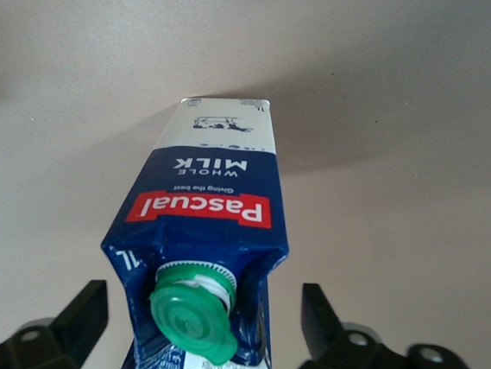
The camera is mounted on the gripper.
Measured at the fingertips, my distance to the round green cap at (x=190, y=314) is 5 centimetres.
